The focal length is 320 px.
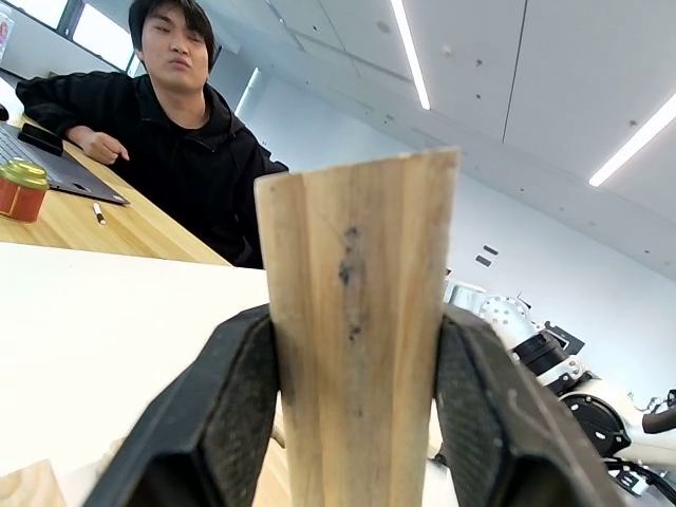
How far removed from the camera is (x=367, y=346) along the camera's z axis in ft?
0.249

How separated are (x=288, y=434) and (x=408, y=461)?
3.4 cm

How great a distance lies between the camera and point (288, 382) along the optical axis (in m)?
0.085

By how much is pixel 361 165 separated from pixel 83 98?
1.184 meters

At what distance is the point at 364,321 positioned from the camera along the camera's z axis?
0.074 metres

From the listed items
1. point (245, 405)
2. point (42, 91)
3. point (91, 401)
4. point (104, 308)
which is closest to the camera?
point (245, 405)

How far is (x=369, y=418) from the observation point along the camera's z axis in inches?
3.21

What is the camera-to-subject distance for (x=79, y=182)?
0.647 m

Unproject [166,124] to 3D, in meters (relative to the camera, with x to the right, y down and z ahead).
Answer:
(-0.504, -0.427, 0.890)

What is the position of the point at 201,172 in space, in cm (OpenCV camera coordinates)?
(-42.7, -30.7, 93.3)

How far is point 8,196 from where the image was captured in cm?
41.8

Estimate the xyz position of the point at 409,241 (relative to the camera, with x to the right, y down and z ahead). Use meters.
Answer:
(0.013, -0.008, 0.070)

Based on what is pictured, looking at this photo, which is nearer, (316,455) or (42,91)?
(316,455)

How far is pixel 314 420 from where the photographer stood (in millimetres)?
85

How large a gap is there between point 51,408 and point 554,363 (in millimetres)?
449

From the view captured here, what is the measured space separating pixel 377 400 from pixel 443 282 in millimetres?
34

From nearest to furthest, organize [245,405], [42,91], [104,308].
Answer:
[245,405]
[104,308]
[42,91]

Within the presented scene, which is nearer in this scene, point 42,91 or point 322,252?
point 322,252

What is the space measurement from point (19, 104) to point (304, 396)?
1.326m

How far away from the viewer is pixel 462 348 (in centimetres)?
7.0

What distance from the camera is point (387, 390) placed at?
0.079m

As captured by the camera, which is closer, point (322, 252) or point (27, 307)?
point (322, 252)

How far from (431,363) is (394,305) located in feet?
0.065
